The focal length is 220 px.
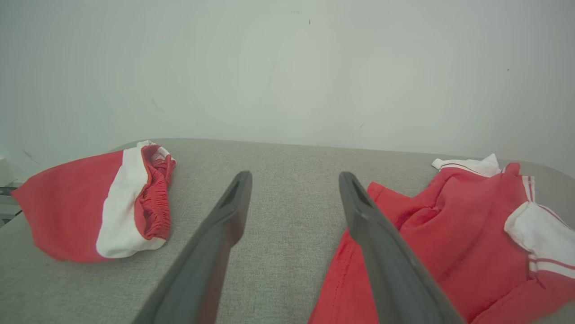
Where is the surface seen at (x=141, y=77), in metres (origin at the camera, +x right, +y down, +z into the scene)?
(-0.383, -0.248, 0.556)

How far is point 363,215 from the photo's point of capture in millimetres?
79

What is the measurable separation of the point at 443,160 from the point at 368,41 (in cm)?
34.2

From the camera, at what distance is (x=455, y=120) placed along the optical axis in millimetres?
632

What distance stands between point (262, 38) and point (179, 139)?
0.314 m

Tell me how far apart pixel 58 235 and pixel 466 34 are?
2.818 feet

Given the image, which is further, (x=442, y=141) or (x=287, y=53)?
(x=442, y=141)

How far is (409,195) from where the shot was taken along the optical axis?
0.317 m

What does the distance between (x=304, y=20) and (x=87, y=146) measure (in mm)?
723

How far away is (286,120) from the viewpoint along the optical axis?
0.622 m

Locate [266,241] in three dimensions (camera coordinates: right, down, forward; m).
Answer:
(-0.023, 0.076, 0.233)

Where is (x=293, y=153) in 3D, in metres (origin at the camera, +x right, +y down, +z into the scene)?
(0.012, -0.034, 0.417)

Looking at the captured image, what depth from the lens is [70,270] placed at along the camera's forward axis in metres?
0.194

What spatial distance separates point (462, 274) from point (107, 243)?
0.331 meters

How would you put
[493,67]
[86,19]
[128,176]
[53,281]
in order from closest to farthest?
[53,281] < [128,176] < [86,19] < [493,67]

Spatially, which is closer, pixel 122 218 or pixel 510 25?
pixel 122 218

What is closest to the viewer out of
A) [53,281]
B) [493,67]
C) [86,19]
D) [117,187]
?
[53,281]

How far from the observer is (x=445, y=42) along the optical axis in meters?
0.534

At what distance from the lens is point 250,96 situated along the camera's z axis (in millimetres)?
587

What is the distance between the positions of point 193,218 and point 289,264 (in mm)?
125

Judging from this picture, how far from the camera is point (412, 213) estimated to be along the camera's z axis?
9.52 inches

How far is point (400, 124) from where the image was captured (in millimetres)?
636
